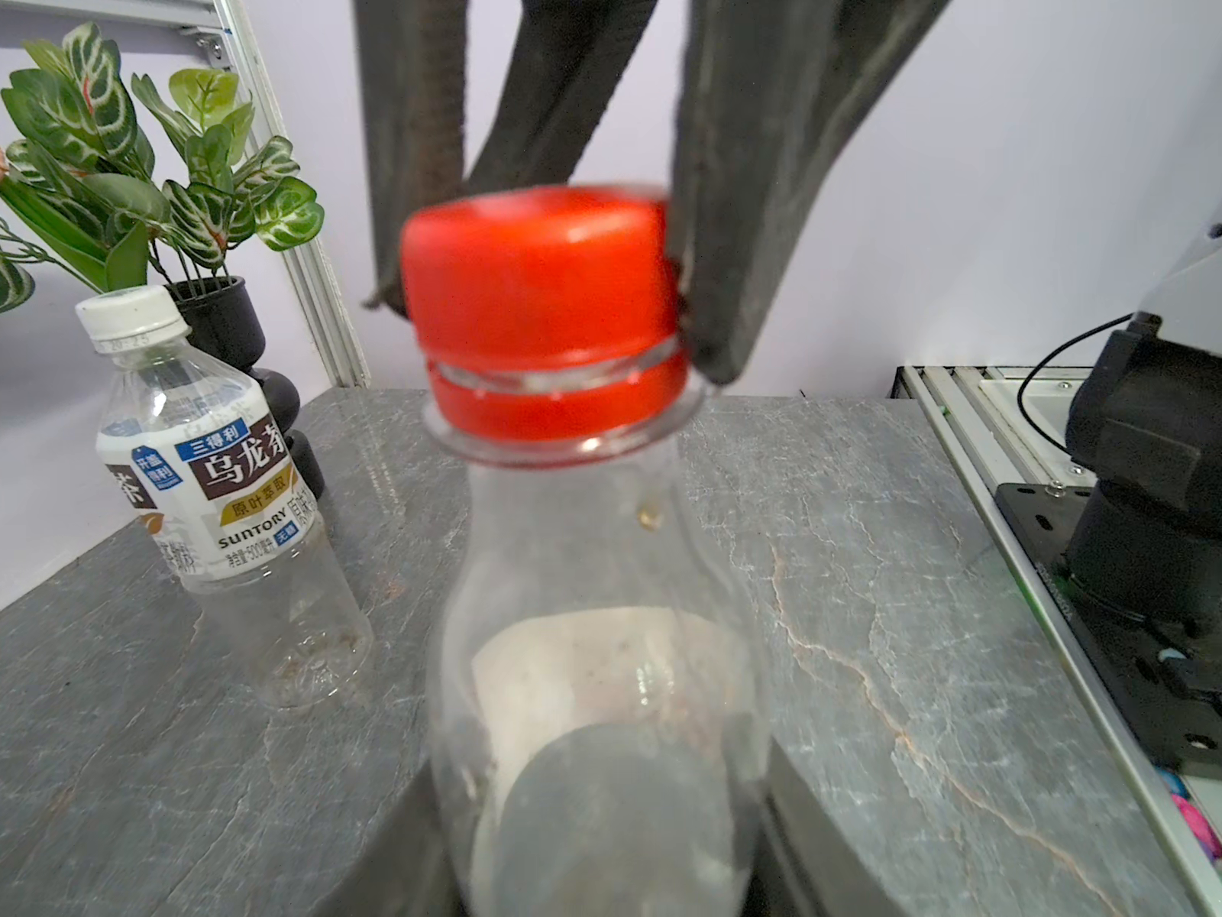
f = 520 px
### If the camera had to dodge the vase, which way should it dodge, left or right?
Right.

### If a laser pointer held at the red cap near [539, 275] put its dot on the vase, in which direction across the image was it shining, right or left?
Left.

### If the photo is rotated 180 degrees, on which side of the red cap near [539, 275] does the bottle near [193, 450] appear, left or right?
Right.

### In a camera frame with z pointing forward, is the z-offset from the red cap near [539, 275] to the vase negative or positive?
Positive.

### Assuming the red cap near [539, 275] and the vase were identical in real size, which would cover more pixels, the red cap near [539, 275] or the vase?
The red cap.

